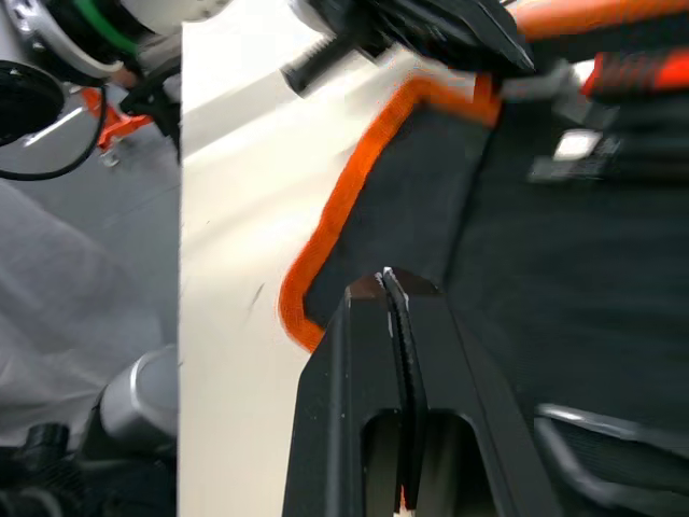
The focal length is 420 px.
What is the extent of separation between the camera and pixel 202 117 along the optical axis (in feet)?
1.065

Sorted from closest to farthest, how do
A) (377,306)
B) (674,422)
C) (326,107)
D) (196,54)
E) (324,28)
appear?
(377,306), (674,422), (324,28), (326,107), (196,54)

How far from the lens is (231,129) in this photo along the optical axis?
0.305 m

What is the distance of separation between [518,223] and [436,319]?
0.103m

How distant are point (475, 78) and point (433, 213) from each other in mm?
73

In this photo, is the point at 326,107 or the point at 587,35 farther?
the point at 326,107

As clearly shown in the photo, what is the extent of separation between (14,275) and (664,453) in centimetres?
77.4

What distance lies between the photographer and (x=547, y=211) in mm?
157

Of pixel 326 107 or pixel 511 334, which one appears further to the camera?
pixel 326 107

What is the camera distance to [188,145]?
1.016 ft

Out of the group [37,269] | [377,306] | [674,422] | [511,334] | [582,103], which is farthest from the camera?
[37,269]

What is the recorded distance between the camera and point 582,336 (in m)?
0.129

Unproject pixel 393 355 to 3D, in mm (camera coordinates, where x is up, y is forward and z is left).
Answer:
(-15, 65, -7)

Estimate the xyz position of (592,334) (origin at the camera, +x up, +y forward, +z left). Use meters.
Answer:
(-0.024, 0.129, -0.074)

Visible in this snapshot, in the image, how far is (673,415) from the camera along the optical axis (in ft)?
0.363

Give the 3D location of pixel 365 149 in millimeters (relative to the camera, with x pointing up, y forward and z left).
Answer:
(49, 195, -8)

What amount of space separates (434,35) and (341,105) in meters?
0.100

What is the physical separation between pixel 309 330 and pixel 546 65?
150 millimetres

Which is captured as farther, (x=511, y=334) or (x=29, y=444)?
(x=29, y=444)

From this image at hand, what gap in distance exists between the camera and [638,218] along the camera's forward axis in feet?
0.467

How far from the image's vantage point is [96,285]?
0.768 m

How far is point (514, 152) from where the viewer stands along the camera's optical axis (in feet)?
0.577

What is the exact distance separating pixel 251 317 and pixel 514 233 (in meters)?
0.117
